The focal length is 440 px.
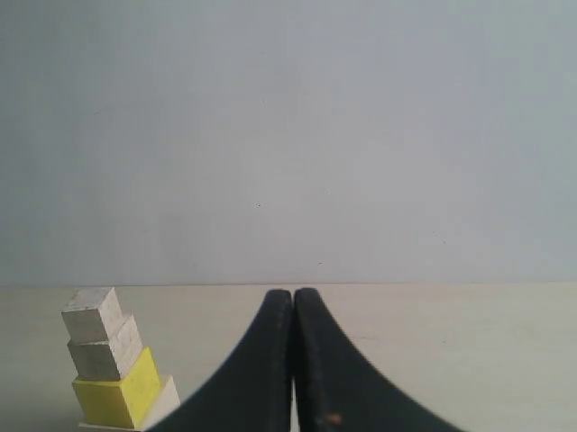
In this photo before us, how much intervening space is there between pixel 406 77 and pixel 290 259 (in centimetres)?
37.3

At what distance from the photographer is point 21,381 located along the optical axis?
0.692m

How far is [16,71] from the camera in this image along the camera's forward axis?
774 millimetres

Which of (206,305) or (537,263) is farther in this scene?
(206,305)

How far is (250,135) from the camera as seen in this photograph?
73.6cm

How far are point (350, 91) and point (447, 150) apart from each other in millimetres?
175

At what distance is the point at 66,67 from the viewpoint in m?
0.753

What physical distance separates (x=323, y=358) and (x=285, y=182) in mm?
677

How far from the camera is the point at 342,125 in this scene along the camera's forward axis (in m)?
0.698

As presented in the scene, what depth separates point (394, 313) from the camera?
71.7 cm

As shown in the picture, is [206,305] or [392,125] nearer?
[392,125]

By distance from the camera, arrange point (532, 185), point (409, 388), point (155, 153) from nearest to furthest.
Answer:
point (409, 388) → point (532, 185) → point (155, 153)

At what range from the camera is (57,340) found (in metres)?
0.775

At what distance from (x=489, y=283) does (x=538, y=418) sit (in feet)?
0.896

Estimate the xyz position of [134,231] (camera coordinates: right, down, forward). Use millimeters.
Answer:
(-295, 64, 864)

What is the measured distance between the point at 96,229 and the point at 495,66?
753 mm

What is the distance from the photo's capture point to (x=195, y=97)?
0.728 m

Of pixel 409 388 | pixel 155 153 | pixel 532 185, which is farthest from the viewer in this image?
pixel 155 153

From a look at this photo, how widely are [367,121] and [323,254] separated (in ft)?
0.834

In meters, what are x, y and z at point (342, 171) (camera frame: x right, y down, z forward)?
(0.091, -0.045, 0.729)

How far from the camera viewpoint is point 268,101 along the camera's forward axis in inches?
27.80

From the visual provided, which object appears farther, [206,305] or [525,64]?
[206,305]

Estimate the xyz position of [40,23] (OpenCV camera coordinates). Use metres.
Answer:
(-0.402, -0.285, 0.730)
